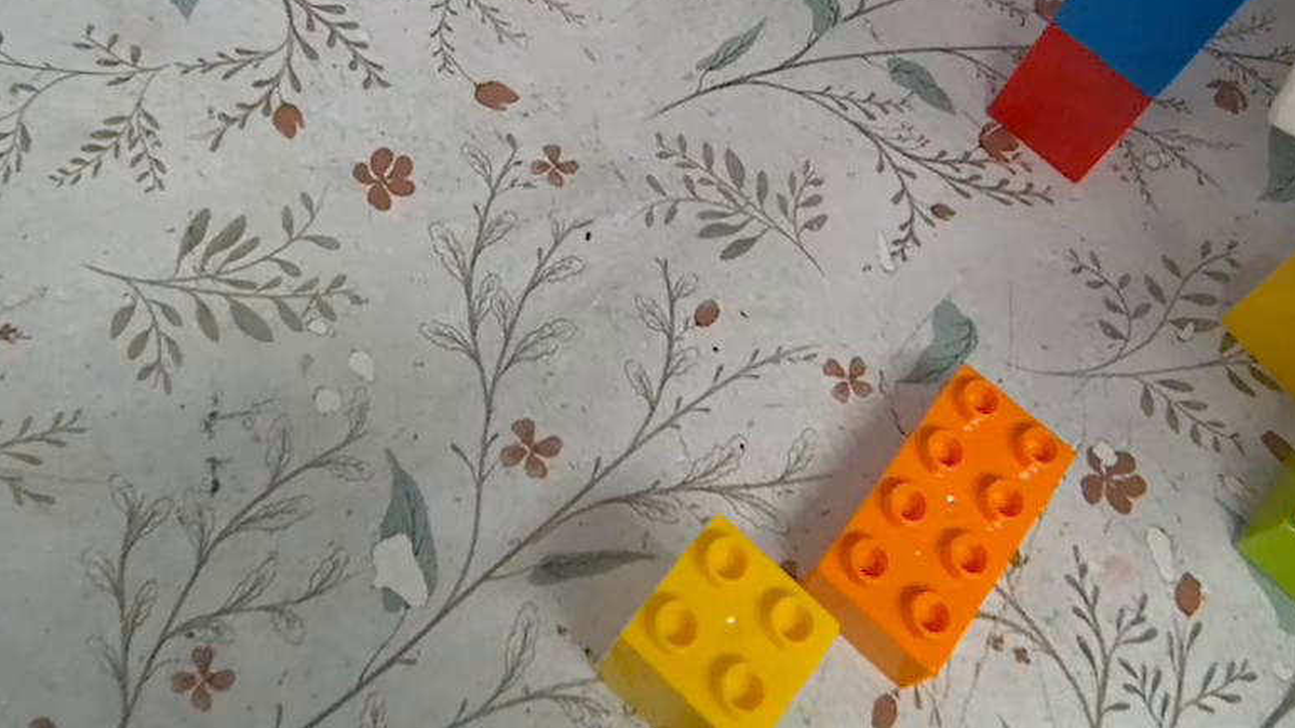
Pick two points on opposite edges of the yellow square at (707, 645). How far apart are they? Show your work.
Actual size ≈ 3.2 cm
Opposite edges: (647, 597), (789, 710)
Apparent size = √((789 - 647)² + (710 - 597)²) = 181 px
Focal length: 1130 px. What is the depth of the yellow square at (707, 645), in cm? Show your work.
Depth = focal length · actual size / apparent size = 1130 · 3.2 / 181 = 20.0 cm
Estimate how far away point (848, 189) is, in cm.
30.5
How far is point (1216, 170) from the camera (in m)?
0.317
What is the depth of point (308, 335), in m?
0.275
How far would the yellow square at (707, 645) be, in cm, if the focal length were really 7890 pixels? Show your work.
Depth = focal length · actual size / apparent size = 7890 · 3.2 / 181 = 139.5 cm
